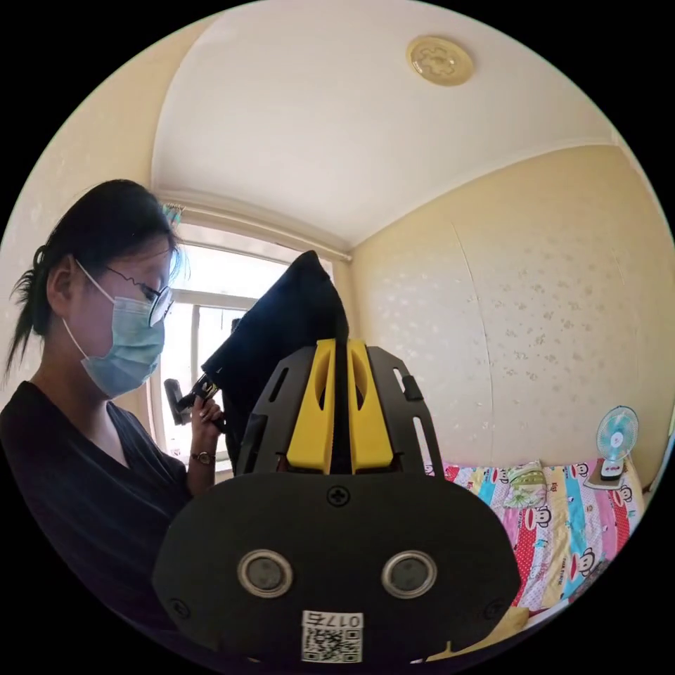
Prompt: How far from the camera would you say the spot at pixel 279,445 is?
Response: 0.06m

Prompt: Distance of the spot at pixel 416,370 from the lens?
Response: 1.60m

Prompt: Tell me the distance from the camera to the spot at pixel 489,391.
Response: 1.13m

Prompt: What distance separates the spot at pixel 424,312 from the camera?
Response: 1.57m

Prompt: Quick one: depth of the spot at pixel 408,244?
Response: 1.69m

Prompt: How far away does the spot at pixel 503,433 sit from the point where this was shot?
Response: 1.00m

